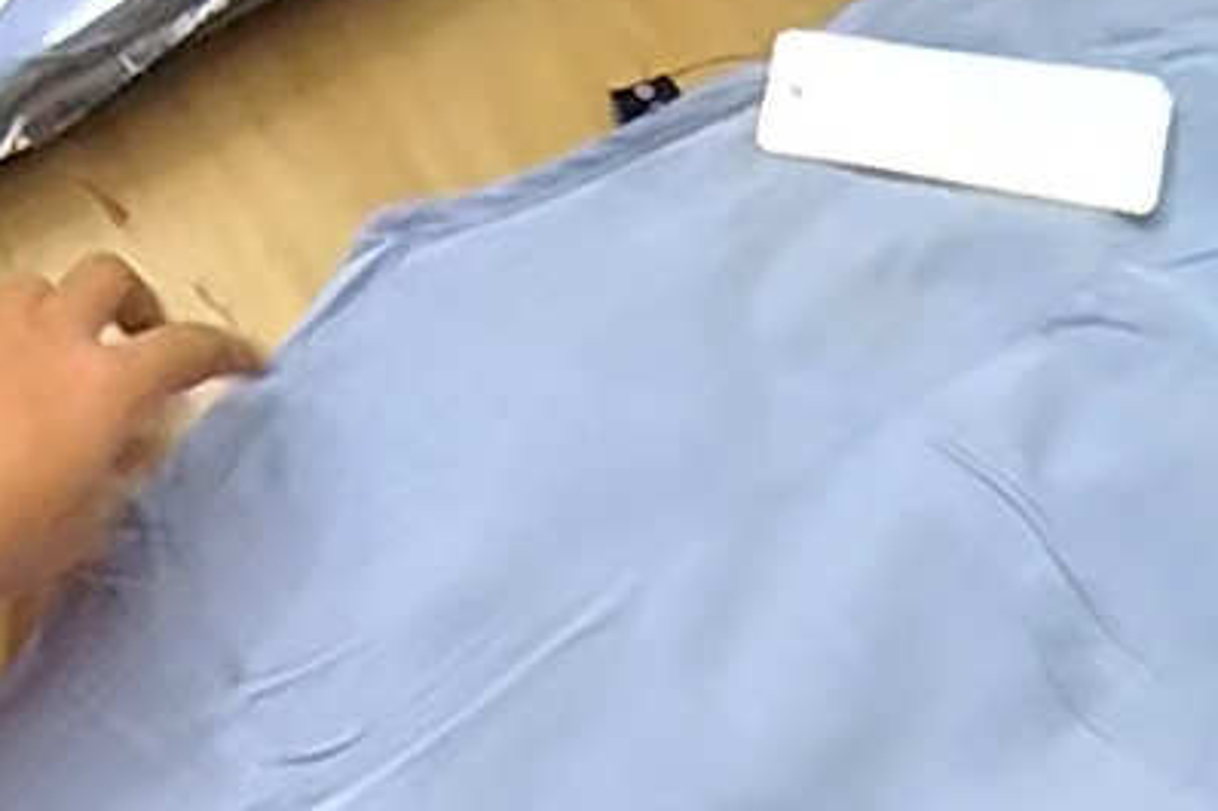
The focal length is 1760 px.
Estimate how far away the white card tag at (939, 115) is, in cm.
55.0
